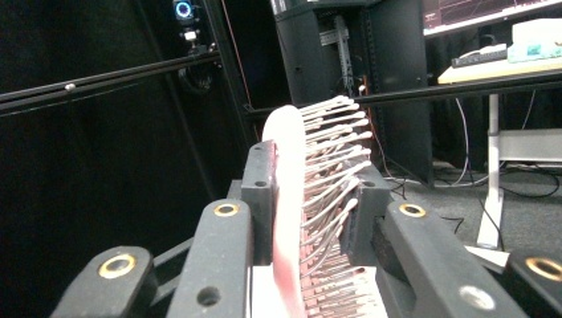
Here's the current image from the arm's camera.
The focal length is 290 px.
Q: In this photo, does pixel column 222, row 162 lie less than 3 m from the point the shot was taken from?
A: Yes.
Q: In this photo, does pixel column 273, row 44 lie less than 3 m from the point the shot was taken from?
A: Yes.
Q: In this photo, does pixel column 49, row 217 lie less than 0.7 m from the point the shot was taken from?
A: No.
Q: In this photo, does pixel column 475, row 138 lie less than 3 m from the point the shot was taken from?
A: Yes.
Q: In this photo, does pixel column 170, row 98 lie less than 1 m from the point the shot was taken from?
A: No.
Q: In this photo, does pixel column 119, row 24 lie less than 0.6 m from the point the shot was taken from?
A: No.
